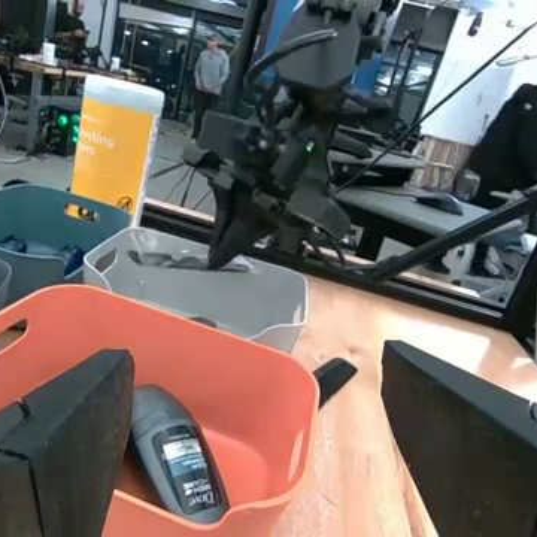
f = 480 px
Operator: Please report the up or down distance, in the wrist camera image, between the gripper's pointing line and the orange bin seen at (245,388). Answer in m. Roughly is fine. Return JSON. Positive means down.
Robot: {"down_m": 0.14}
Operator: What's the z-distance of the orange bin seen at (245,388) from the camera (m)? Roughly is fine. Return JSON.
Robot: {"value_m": 0.35}
